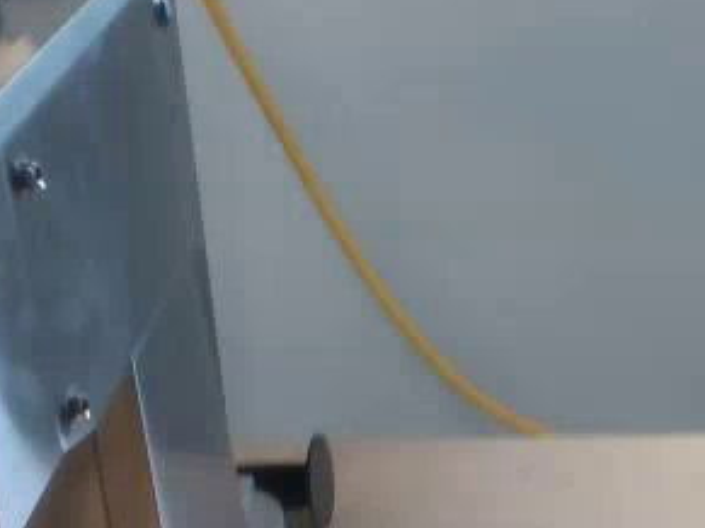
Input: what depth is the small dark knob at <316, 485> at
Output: around 76.1 cm
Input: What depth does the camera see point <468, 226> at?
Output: around 124.2 cm
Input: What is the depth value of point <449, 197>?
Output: around 123.6 cm
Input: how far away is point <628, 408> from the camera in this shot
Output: around 128.5 cm
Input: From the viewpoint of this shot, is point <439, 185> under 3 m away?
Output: yes
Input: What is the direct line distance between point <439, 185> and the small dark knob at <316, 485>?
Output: around 51.5 cm
